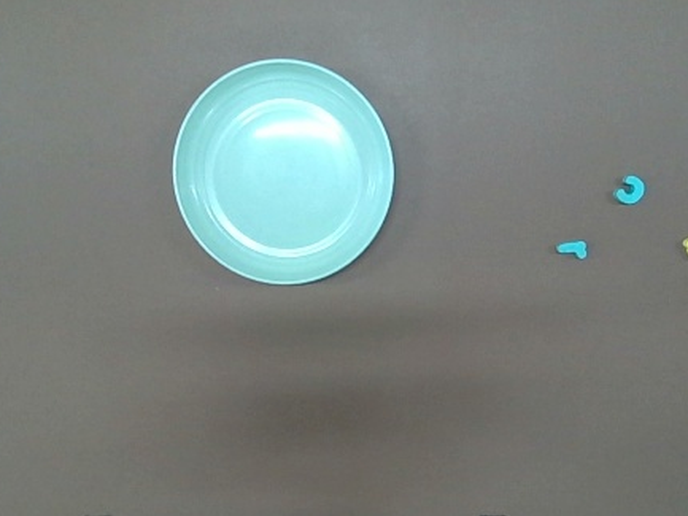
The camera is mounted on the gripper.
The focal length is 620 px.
* **the surface at (x=523, y=26) camera depth:** 55cm
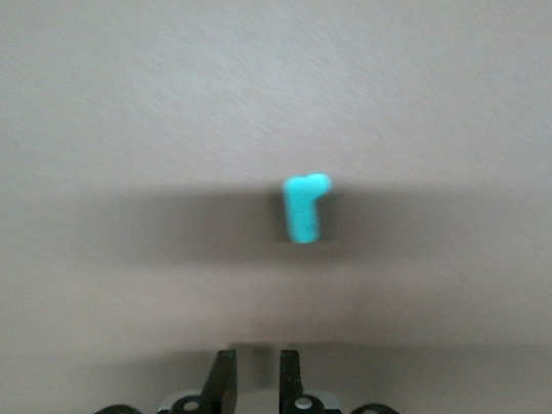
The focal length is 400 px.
* **the surface at (x=339, y=327) camera depth:** 16cm
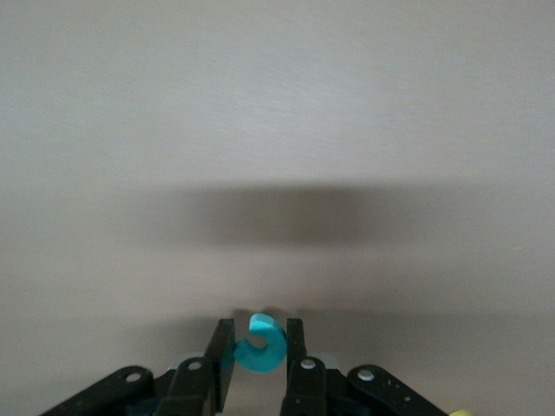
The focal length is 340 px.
* **the surface at (x=469, y=313) camera depth:** 17cm
